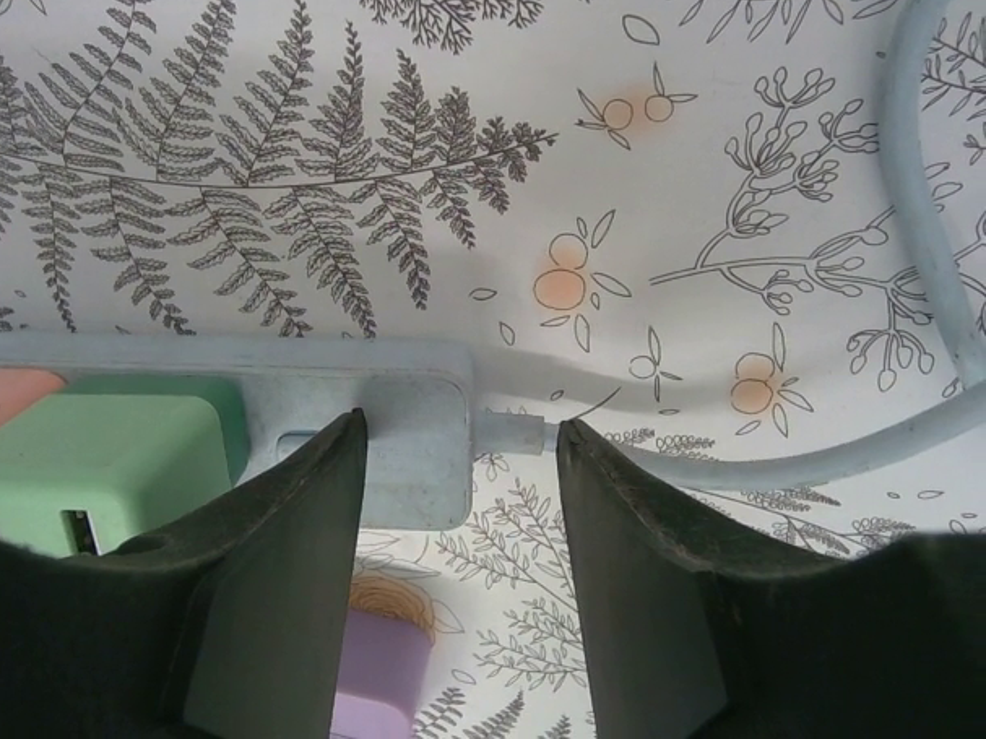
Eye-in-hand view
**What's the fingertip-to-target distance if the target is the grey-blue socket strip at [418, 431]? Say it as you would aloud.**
One centimetre

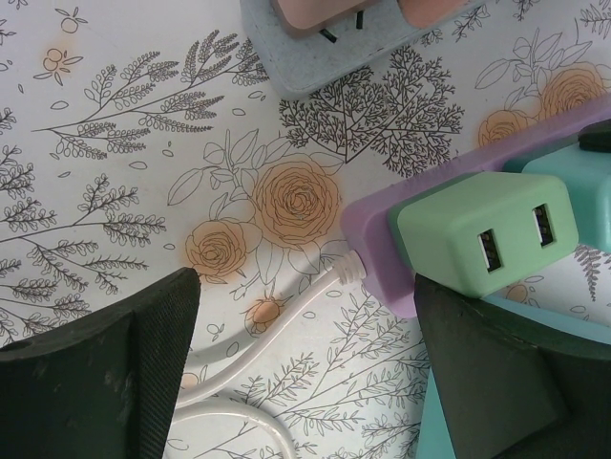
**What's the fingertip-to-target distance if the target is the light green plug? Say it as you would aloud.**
Seven centimetres

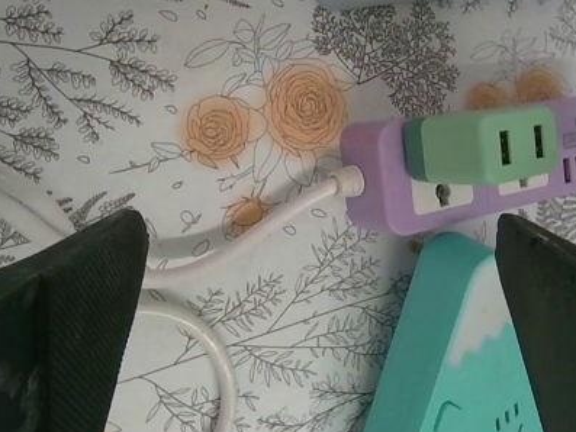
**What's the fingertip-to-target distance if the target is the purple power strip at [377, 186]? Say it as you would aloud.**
Nine centimetres

